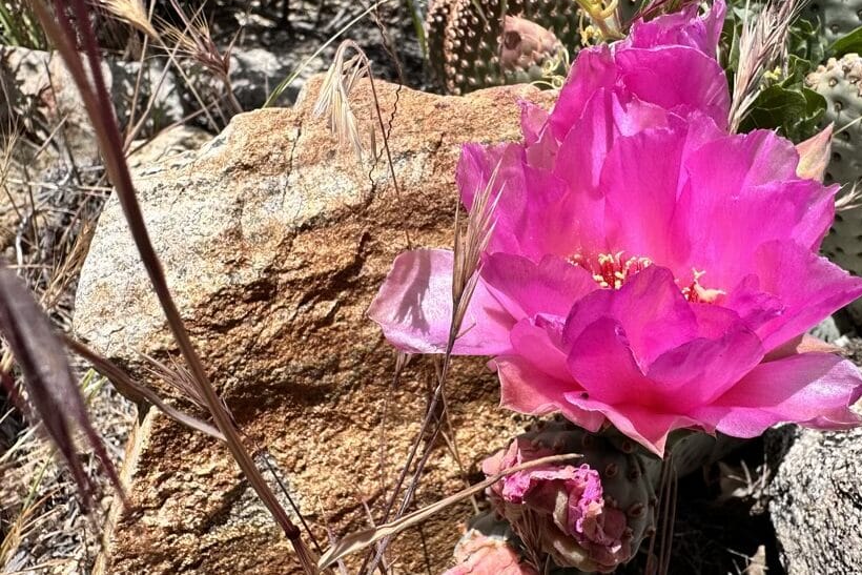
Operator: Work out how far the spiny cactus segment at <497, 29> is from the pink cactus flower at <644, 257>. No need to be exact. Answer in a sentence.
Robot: A string stretched from the spiny cactus segment at <497, 29> to the pink cactus flower at <644, 257> would measure 16 centimeters.
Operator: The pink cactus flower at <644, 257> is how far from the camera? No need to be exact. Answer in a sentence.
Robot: The estimated depth of the pink cactus flower at <644, 257> from the camera is 26 centimeters.
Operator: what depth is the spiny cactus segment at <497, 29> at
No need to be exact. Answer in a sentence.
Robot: From the lens, the spiny cactus segment at <497, 29> is about 39 centimeters away.
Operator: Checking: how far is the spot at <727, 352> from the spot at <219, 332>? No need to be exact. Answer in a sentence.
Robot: The spot at <219, 332> lies at a distance from the spot at <727, 352> of about 13 centimeters.
